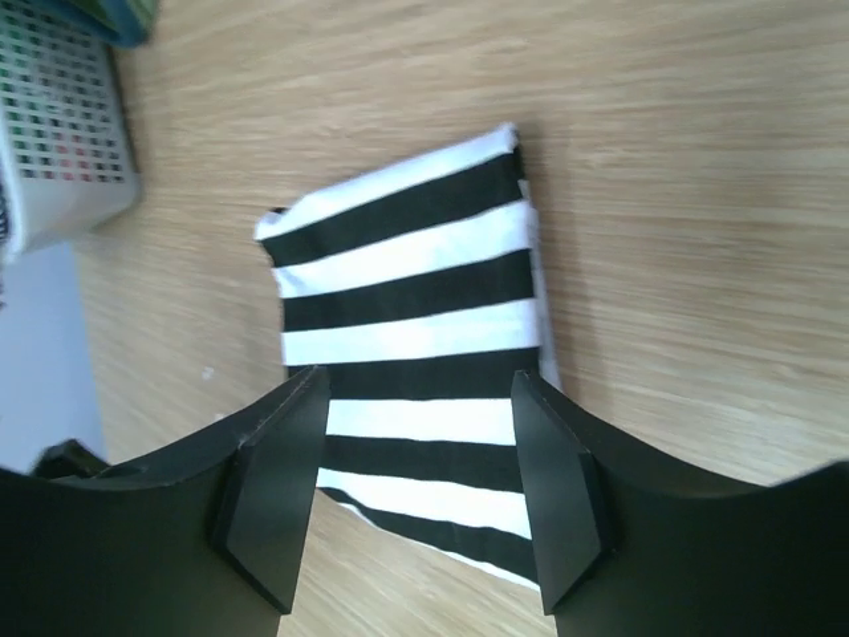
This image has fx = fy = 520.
Placing a thin print of this photo face down on a lightbox and looking down through the paper, which side would the white slotted basket @ (x=69, y=175) appear on: right or left? right
Does a leftward nudge carry the white slotted basket @ (x=69, y=175) toward the centre or away from the centre of the image? away from the centre
